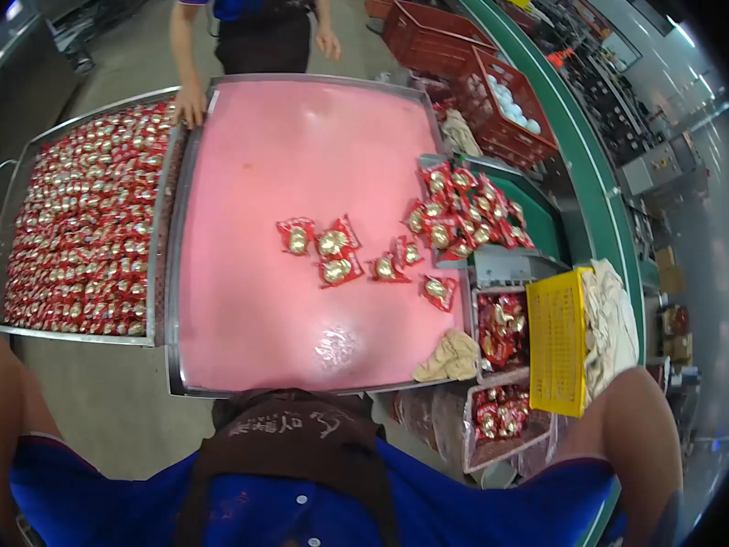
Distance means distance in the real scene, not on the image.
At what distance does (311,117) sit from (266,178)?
0.894 feet

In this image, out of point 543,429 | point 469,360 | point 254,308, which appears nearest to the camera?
point 254,308

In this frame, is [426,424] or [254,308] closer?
[254,308]

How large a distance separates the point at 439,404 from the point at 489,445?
265 mm

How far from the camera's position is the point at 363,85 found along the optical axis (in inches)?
34.94

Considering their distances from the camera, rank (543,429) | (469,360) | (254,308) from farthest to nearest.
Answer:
(543,429)
(469,360)
(254,308)

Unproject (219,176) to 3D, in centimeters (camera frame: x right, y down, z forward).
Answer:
(-41.0, -28.1, 68.9)

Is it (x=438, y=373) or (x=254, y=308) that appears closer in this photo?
(x=254, y=308)

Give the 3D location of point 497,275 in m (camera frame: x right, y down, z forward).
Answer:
(0.394, 0.004, 0.765)

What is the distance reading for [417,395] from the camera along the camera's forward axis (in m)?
1.088

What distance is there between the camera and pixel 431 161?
795 mm

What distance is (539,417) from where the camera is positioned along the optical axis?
88.6cm

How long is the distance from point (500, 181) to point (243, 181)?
2.992 ft

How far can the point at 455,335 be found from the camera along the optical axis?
2.374ft

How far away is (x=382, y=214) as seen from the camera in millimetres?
790

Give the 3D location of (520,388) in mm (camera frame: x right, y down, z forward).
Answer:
(690, 493, 1012)

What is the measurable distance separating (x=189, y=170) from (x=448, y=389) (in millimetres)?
1071

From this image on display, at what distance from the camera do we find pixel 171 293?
581 mm

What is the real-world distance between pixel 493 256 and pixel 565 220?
732 mm

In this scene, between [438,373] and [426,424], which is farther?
[426,424]

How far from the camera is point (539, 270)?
0.925 m

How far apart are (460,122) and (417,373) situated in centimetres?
78.8

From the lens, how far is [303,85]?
832 mm
